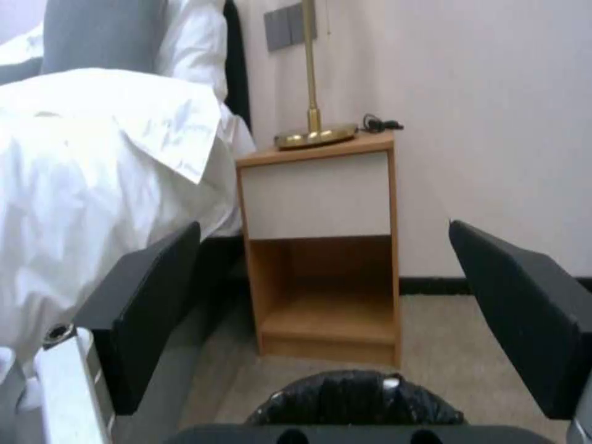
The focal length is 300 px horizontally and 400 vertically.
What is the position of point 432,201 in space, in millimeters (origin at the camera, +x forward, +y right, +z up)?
(972, 435, 55)

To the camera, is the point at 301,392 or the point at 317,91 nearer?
the point at 301,392

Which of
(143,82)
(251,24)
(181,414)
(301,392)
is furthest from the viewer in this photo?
(251,24)

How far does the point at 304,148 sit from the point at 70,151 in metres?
0.479

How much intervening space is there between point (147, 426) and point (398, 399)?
20.27 inches

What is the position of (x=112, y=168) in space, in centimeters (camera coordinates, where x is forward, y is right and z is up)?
(46.9, -29.1, 6.6)

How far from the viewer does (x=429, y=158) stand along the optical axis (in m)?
0.946

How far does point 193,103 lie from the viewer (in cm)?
52.7

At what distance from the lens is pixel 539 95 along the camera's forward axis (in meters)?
0.824

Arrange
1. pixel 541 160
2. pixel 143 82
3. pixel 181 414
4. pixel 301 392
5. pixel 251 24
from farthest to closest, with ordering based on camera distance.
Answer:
pixel 251 24 > pixel 541 160 > pixel 181 414 > pixel 143 82 > pixel 301 392

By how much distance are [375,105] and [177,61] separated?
60.8 cm

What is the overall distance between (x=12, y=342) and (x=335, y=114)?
2.917 ft

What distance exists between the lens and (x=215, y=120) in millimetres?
519

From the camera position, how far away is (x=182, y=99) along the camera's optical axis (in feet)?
1.733

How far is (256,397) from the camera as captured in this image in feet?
2.503

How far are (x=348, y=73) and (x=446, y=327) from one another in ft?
2.158

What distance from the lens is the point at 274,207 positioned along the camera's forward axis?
77.7 centimetres

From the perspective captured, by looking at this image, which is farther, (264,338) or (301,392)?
(264,338)

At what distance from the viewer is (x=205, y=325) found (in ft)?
3.256

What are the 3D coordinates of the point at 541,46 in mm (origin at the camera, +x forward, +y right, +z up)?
(800, 650, 357)

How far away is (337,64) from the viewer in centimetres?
96.9

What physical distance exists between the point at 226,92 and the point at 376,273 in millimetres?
674

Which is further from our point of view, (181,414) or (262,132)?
(262,132)
